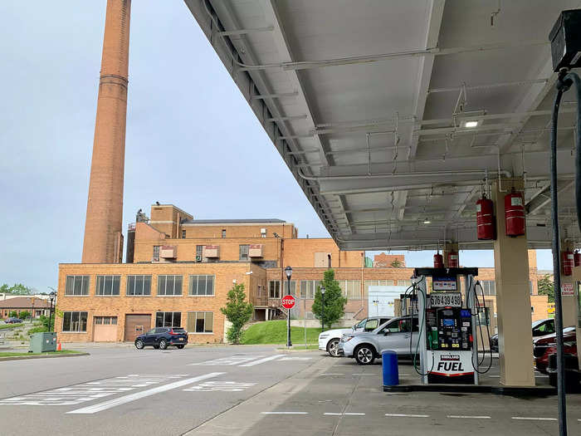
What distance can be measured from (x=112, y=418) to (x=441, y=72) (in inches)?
350

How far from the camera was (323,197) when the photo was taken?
20.2 m

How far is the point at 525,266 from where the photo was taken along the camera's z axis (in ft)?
45.6

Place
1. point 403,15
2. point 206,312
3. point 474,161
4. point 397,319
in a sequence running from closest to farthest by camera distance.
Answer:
point 403,15 → point 474,161 → point 397,319 → point 206,312

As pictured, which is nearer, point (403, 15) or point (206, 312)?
point (403, 15)

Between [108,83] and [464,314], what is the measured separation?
58303mm

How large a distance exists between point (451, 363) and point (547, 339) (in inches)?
304

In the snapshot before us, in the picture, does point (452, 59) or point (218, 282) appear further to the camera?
point (218, 282)

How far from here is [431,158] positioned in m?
15.9

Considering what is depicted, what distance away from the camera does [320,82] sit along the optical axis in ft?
36.0

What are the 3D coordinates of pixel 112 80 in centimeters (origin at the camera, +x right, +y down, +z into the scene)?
(-2023, -1556, 6456)

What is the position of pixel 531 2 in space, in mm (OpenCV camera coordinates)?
(3441, -3068, 8109)

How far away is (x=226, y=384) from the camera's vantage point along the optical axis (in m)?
16.2

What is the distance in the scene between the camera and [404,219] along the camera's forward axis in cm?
2614

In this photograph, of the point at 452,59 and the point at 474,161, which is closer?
the point at 452,59

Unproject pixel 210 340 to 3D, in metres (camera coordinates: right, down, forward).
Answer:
(-8.29, 12.62, 58.78)

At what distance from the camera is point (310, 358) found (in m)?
27.2

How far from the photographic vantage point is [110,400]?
12812 mm

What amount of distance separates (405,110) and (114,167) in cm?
5573

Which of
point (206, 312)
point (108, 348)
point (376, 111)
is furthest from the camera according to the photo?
point (206, 312)

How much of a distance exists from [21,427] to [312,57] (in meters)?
8.08

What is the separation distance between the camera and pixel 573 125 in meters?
12.8

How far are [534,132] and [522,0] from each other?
6222 millimetres
